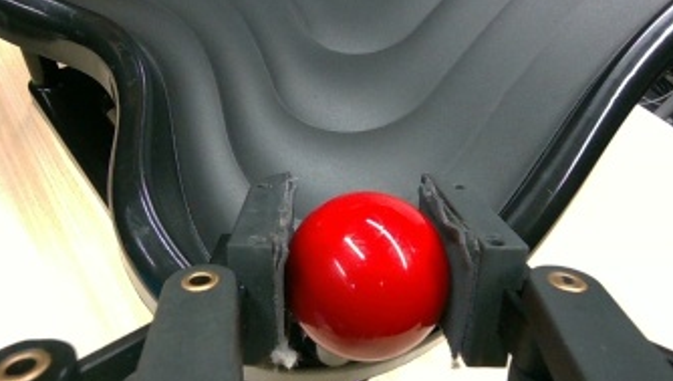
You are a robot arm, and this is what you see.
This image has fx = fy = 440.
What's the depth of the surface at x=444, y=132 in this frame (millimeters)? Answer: 163 millimeters
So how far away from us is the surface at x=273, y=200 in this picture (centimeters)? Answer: 9.0 centimeters
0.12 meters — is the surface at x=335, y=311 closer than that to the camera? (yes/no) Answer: yes
